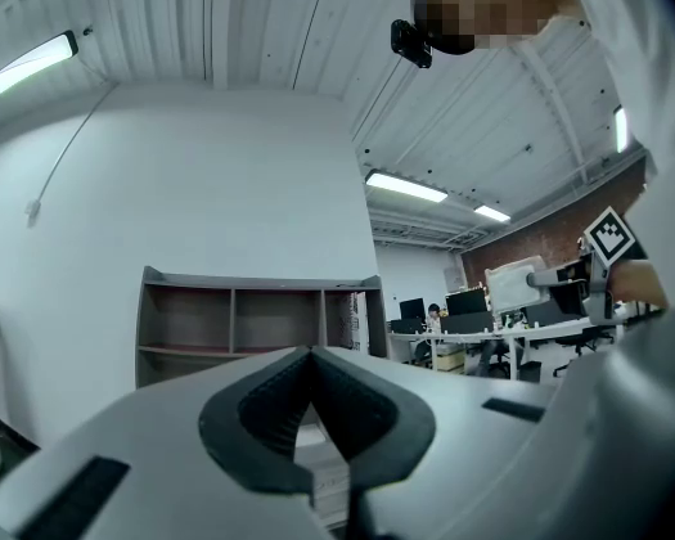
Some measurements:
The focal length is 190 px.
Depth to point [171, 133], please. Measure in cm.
69.2 cm.
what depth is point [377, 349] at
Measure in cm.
78.9 cm.
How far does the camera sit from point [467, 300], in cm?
253.3 cm.
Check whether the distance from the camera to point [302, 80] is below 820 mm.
No.
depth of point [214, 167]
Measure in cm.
75.9 cm.
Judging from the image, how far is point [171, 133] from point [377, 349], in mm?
1553 mm.
